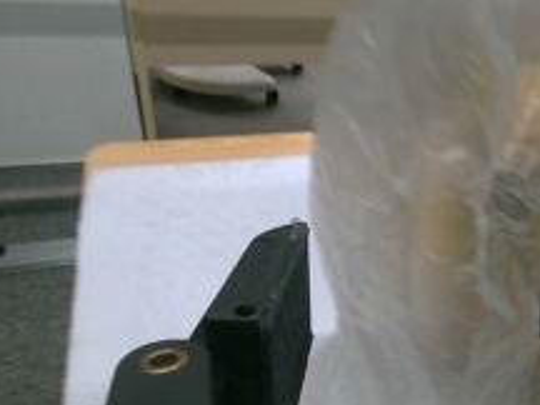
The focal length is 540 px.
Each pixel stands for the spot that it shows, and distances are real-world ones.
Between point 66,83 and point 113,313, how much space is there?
1.193 metres

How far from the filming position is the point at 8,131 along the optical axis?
4.813 ft

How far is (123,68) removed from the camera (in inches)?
57.41

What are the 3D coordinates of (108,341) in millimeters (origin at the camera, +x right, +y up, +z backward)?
(-95, -84, -345)

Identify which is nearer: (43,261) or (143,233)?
(143,233)

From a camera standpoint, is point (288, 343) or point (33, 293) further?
point (33, 293)

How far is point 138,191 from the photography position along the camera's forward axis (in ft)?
1.589

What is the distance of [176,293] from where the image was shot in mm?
379

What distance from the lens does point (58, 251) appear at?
4.543ft

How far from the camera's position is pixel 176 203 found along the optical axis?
1.537ft

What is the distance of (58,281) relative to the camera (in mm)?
1306

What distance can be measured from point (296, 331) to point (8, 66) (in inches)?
57.41

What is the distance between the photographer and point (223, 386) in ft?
0.246

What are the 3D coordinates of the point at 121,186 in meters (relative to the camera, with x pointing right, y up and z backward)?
(-0.121, 0.013, -0.489)

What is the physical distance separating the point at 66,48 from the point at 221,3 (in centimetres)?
38.1

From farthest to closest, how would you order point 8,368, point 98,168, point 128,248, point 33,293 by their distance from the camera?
point 33,293 > point 8,368 > point 98,168 > point 128,248

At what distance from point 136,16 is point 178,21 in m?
0.099

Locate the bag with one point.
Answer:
(428, 223)
